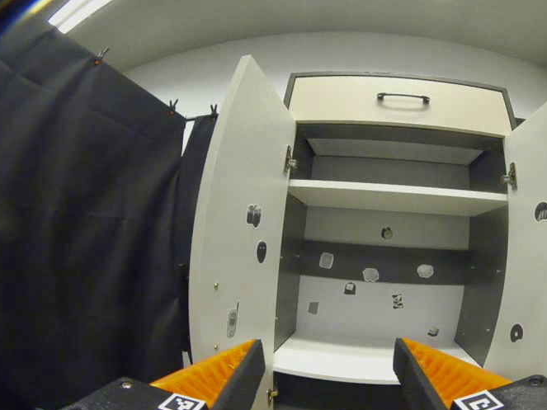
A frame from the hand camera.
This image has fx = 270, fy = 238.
The range from the camera to the tall double-door shoe cabinet at pixel column 394, row 243 is 211 millimeters.
In the real scene, the dark handle at pixel column 403, row 95 and the tall double-door shoe cabinet at pixel column 394, row 243 are separated by 142 millimeters, point to point.
The camera depth at the dark handle at pixel column 403, row 95 is 154 millimeters.
Between the surface at column 493, row 60 and the surface at column 387, row 96, the one closer to the camera is the surface at column 387, row 96.
The surface at column 105, row 242 is at a depth of 339 millimeters.
The surface at column 513, row 160 has a depth from the camera of 112 millimeters.
Given the surface at column 358, row 225 and the surface at column 314, row 193, the farther one from the lens is the surface at column 358, row 225.
